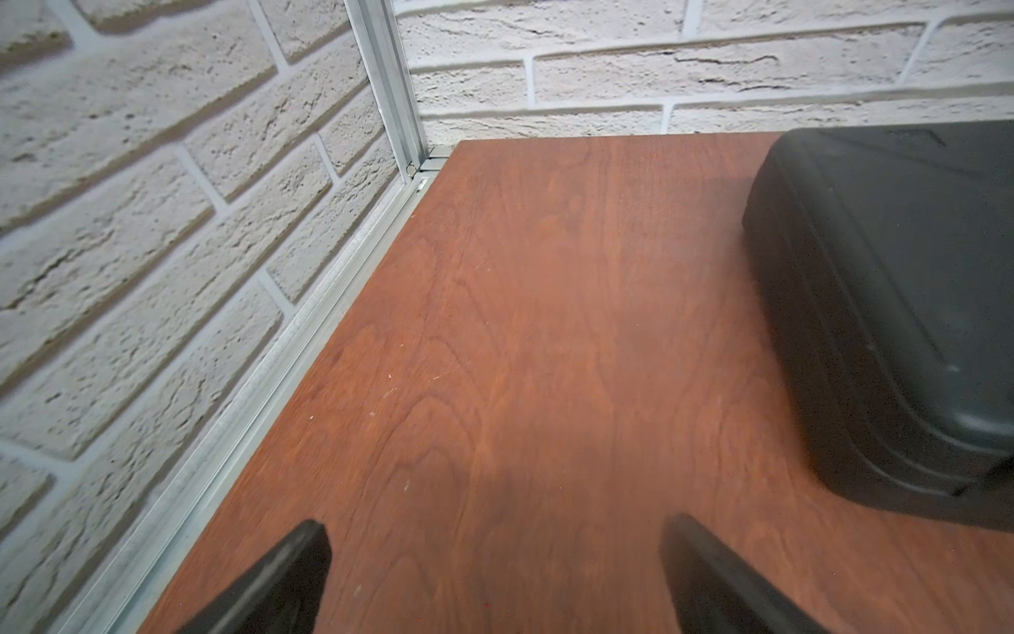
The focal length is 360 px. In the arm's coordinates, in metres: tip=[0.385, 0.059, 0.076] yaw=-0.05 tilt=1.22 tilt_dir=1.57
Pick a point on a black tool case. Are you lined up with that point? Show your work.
Black tool case: at (878, 218)
Going straight down, the gripper lands at: (523, 581)
Gap right in the image: about 0.161 m
Gap up in the image: about 0.105 m
Image right, in the arm's axes = (cos(yaw), sin(yaw)) = (cos(-0.05), sin(-0.05)) = (0.999, -0.050)
Image up, in the arm's axes = (-sin(yaw), cos(yaw)) = (0.050, 0.999)
Move = gap right * image right + gap up * image up = 0.161 * (0.999, -0.050) + 0.105 * (0.050, 0.999) = (0.166, 0.097) m
Target = tip + move = (0.385, 0.059) + (0.166, 0.097) = (0.551, 0.156) m
Distance to move = sqrt(0.166^2 + 0.097^2) = 0.192 m
Lined up (within 0.02 m)? 0.192 >= 0.02, so no
